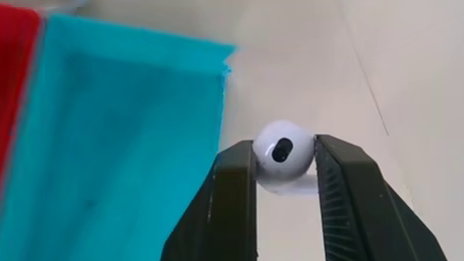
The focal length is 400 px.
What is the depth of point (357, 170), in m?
0.076
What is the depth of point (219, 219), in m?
0.066
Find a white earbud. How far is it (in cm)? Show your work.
Position in the image: (284, 147)
Endpoints: (282, 120), (286, 192)
Size in pixels = sqrt((286 - 282)**2 + (192 - 120)**2) = 72 px
Real size ~ 1.9 cm
Distance from the camera = focal length * real size / size in pixels = 400 * 1.9 / 72 = 10.6 cm
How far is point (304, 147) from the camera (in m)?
0.099
